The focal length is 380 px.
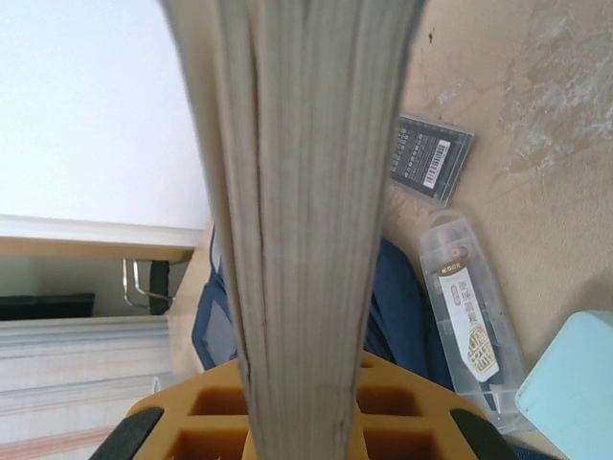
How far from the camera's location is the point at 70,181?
0.69 meters

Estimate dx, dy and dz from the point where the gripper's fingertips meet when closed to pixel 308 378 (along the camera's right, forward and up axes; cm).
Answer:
(-0.1, -4.0, 1.4)

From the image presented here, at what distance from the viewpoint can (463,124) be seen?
0.26 m

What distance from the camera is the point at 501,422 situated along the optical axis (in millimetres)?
216

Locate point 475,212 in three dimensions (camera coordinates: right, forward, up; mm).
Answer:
(111, 248, 11)

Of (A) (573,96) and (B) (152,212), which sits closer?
(A) (573,96)

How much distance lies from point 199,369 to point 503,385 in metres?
0.64

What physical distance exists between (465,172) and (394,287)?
9.4 centimetres

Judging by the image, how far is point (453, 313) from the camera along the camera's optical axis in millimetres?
239

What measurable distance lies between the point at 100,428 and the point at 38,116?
662 millimetres

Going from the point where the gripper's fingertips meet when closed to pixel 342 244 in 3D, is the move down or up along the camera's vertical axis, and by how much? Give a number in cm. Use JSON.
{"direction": "up", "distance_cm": 3.4}

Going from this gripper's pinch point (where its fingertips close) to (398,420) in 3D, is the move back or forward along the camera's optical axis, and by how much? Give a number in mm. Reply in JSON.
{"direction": "back", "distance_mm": 34}

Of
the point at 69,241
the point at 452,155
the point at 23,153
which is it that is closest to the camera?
the point at 452,155

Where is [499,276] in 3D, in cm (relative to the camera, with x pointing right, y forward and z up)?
(12.0, 23.3, -3.0)

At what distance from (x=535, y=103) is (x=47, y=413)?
39.87 inches

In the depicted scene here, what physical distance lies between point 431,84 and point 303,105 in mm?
284

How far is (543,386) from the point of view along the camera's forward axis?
0.620ft

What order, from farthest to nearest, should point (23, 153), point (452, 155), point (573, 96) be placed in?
1. point (23, 153)
2. point (452, 155)
3. point (573, 96)

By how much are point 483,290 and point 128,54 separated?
0.60 m

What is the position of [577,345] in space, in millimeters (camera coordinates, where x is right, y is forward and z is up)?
(130, 179, -56)

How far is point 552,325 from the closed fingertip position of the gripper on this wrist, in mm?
175

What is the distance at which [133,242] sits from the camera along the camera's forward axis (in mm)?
852

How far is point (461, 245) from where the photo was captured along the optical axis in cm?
24.7

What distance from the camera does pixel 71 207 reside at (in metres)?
0.74

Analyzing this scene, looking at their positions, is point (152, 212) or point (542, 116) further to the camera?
point (152, 212)

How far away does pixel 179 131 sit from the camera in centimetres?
69.7

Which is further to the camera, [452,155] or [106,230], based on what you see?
[106,230]
